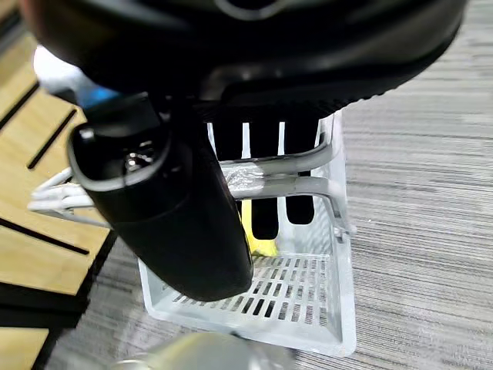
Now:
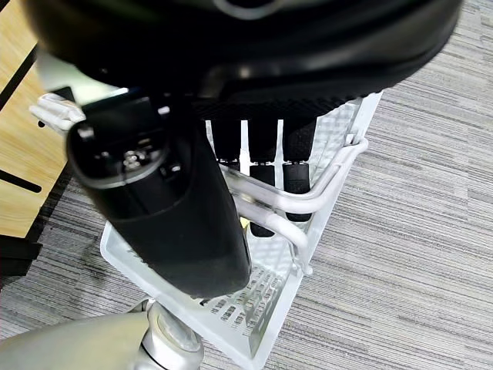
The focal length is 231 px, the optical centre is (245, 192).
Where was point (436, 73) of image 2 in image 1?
[431, 99]
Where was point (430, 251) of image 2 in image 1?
[464, 279]
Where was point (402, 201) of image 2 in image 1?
[421, 227]
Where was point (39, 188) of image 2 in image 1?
[87, 251]
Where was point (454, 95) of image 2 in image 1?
[456, 115]
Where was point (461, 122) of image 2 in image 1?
[472, 138]
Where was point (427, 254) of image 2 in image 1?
[460, 283]
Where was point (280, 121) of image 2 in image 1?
on the gripper
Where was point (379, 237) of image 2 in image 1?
[400, 268]
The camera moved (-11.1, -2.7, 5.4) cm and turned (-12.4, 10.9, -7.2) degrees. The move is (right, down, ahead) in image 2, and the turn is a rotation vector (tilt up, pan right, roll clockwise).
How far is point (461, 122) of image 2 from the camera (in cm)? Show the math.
Same point in image 1: (472, 138)
Lens distortion: small
With the camera's turn undone = (472, 138) rotated by (12.4, -10.9, 7.2) degrees = (415, 119)
Parallax in x = 415 - 461 = -46 px
Pixels from centre = 415 - 245 = 170 px
Depth = (focal length × move right - pixels from centre × move ahead) / parallax = (231 × (-11.1) - 170 × 5.4) / (-46) = (-2564.1 - 918) / (-46) = -3482.1 / (-46) = 75.7 cm
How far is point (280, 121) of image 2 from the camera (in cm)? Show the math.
Same point in image 1: it moves with the camera, so can't triangulate
Estimated depth ≈ 10.3 cm
